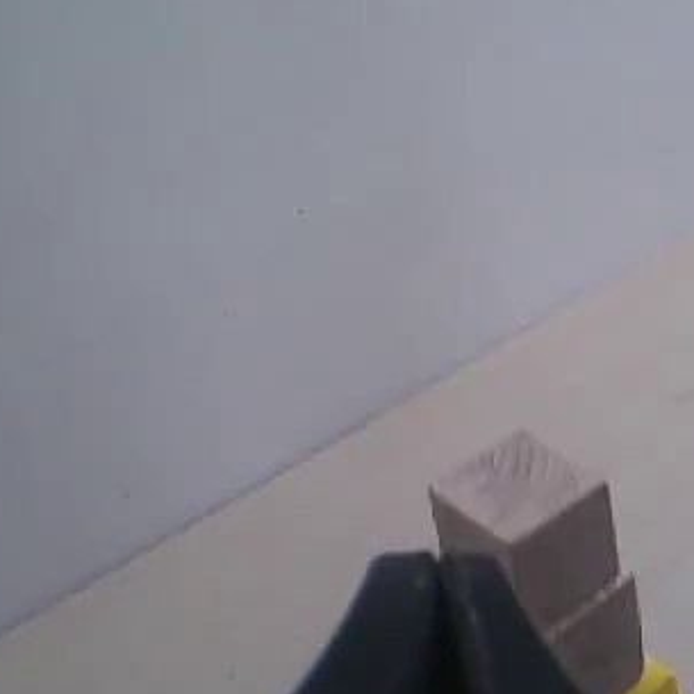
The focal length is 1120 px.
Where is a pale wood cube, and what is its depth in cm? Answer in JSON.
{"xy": [517, 504], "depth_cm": 31.5}
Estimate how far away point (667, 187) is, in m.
0.83
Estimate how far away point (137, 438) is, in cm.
63.8
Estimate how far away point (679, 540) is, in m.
0.61
